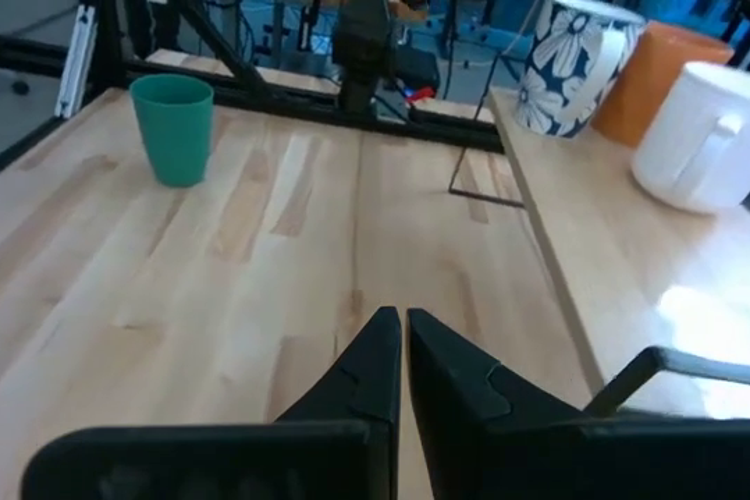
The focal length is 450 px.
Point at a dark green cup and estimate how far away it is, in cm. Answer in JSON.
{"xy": [169, 120], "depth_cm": 43.8}
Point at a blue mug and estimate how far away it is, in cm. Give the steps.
Location: (589, 32)
Edge pixels: (530, 53), (614, 81)
Apparent span = sqrt((614 - 530)**2 + (81 - 53)**2) = 89 px
True span ~ 7.3 cm
Distance = focal length * true span / apparent span = 450 * 7.3 / 89 = 36.9 cm
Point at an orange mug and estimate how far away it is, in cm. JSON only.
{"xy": [672, 46], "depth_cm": 37.6}
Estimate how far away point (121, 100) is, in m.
0.631
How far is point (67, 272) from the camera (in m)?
0.379
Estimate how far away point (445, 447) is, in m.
0.075
